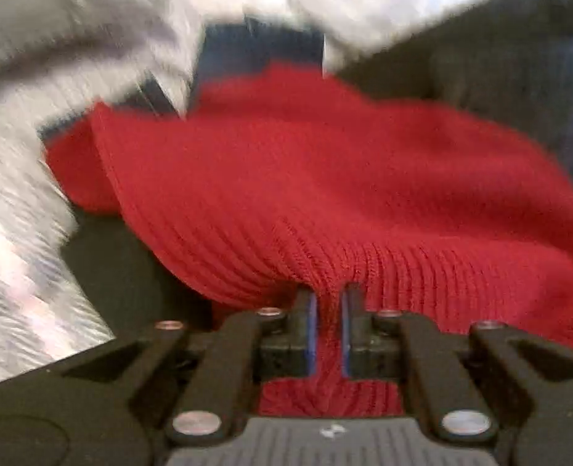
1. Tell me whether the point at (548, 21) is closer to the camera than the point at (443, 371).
No
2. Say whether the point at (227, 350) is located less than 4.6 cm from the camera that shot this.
No
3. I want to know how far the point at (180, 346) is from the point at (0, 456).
~4.7 cm
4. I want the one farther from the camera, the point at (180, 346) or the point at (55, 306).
The point at (55, 306)
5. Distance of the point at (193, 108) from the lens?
~40.0 cm
